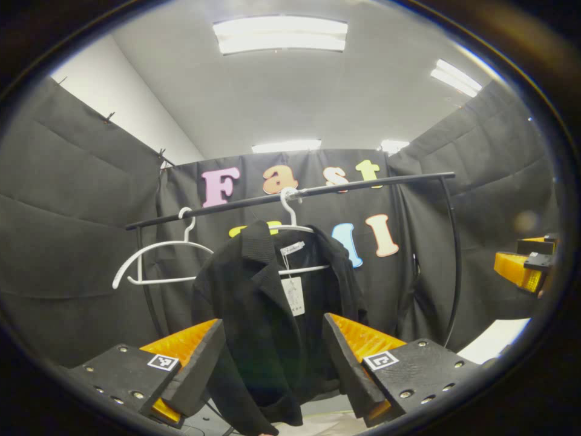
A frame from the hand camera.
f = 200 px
Give me the depth of the black rail near (309, 192). Use cm. Number only.
45.5
The black jacket near (272, 315) is how far from the black rail near (309, 192)? Use cm. Number only.
31.3
Which is nearer to the camera, would you say: the black jacket near (272, 315) or the spot at (111, 169)?
black jacket near (272, 315)
What's the camera's distance to the spot at (175, 338)? Use cm. Number only.
8.9
